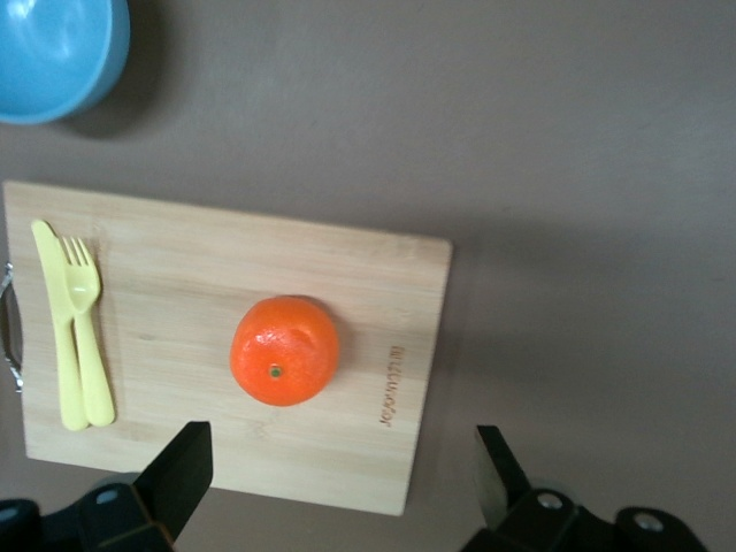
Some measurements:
Tell me if the orange seen at x=283, y=351 is wider than 30 mm.
1. No
2. Yes
2
